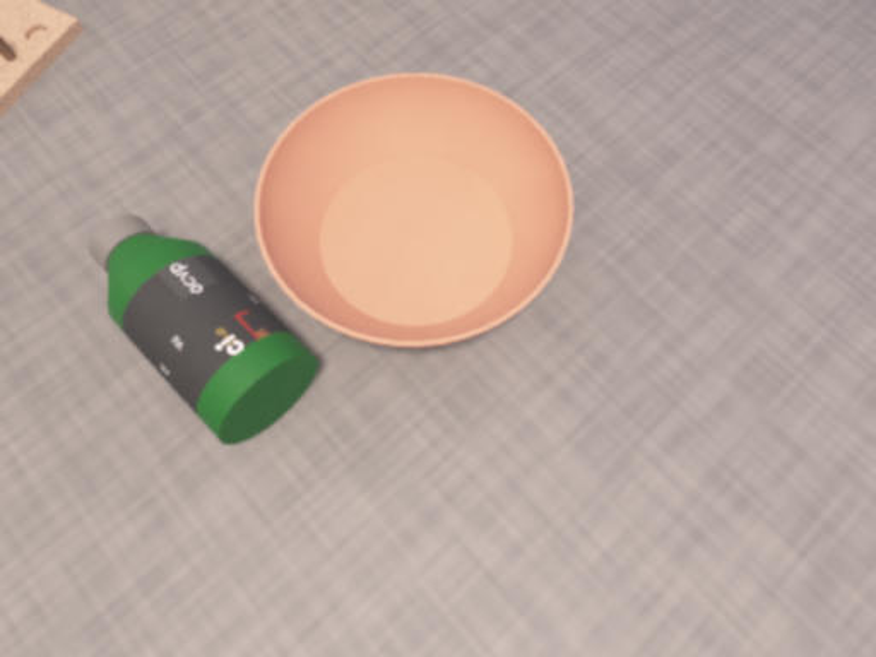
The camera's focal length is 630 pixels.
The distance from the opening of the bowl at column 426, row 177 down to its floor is 1.5 inches.
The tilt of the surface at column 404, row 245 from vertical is 90 deg.
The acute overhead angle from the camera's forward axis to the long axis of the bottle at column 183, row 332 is 46 deg.
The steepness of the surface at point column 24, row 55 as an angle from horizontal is 2 deg.
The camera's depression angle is 68 deg.
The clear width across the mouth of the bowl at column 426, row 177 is 5.8 inches.
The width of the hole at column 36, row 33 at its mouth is 0.5 inches.
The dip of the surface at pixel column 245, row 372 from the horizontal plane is 1 deg.
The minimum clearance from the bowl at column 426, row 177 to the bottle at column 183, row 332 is 0.5 inches.
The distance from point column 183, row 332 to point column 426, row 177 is 6.1 inches.
